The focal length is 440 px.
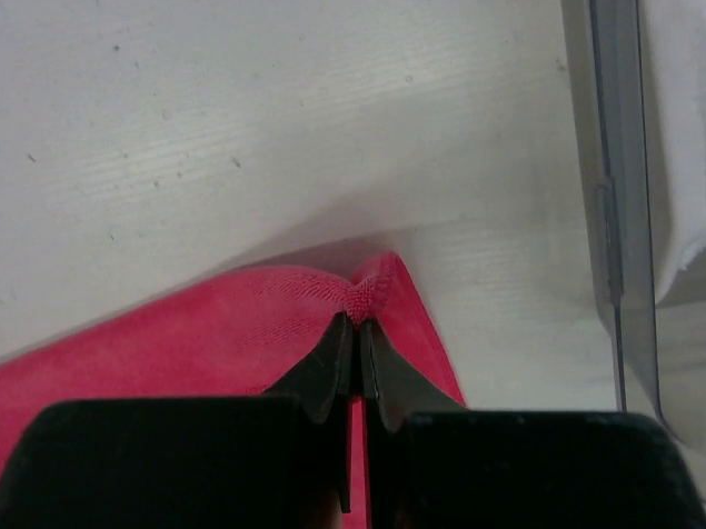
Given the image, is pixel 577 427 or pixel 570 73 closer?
pixel 577 427

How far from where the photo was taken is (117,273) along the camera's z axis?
237 millimetres

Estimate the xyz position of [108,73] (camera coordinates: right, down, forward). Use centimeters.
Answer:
(-11.4, -8.9, 20.6)

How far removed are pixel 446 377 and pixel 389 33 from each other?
171mm

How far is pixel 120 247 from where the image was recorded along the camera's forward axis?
232mm

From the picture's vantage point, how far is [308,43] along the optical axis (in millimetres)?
194

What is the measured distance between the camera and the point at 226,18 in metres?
0.194

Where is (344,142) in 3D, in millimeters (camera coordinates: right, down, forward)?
(-4, -57, 206)

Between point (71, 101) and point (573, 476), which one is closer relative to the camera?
point (573, 476)

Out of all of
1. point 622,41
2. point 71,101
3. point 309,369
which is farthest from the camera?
point 71,101

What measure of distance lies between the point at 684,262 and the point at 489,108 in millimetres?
108

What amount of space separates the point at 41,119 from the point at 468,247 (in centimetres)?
21.8

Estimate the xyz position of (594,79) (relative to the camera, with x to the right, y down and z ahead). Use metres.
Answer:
(0.105, -0.080, 0.187)

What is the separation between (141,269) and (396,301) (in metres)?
0.137

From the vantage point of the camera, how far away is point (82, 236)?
0.232 m

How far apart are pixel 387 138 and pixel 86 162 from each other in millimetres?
150

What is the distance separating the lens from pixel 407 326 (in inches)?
8.37

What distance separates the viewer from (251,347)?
22.2 centimetres

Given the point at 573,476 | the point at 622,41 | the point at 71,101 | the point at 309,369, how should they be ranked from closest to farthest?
the point at 573,476 → the point at 309,369 → the point at 622,41 → the point at 71,101

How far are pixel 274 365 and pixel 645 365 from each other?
196mm

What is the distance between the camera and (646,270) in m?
0.191

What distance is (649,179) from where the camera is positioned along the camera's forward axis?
0.572ft
